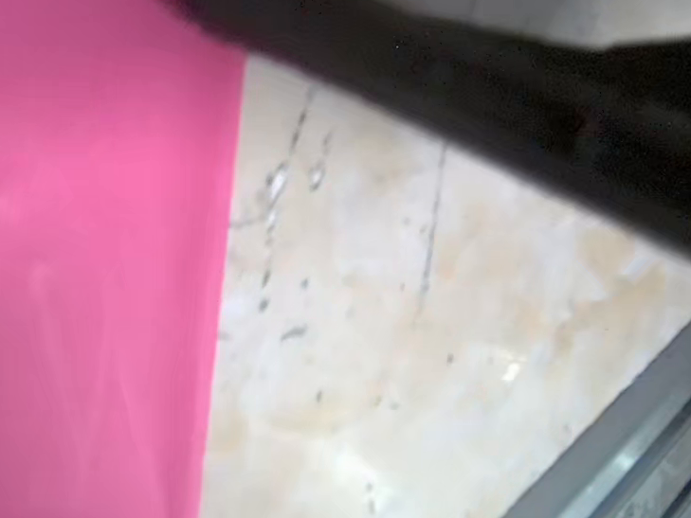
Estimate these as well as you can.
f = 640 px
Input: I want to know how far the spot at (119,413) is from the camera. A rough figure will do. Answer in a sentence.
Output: The camera is 3 inches from the spot at (119,413).
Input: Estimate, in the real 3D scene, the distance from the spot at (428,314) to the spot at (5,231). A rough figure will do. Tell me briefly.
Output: About 3 inches apart.
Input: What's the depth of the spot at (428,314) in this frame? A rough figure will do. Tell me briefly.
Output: Depth: 5 inches.
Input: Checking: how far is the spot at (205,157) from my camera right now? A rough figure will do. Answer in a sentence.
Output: The depth is 3 inches.
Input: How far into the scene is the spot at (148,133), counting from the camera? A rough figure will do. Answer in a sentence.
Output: I'd estimate 3 inches.
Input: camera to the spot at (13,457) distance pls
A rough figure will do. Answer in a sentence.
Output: That's 3 inches.
